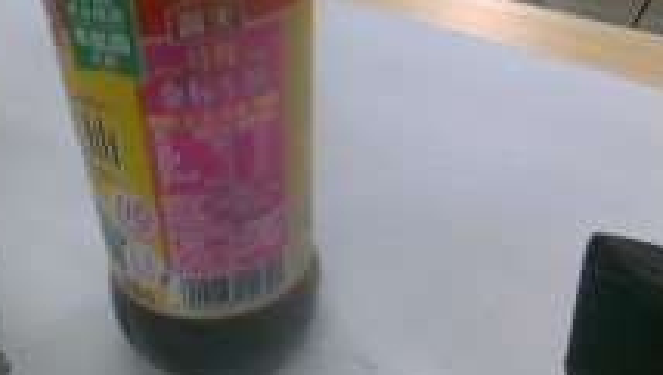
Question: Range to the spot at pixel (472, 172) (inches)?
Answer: 11.3 inches

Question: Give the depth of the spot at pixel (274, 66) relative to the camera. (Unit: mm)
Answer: 142 millimeters

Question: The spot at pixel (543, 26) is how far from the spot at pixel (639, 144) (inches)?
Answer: 6.4 inches

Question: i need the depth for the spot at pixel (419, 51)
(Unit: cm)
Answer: 37.2 centimeters

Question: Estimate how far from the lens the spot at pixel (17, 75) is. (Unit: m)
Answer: 0.356 meters

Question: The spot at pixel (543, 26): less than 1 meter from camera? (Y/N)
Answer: Y

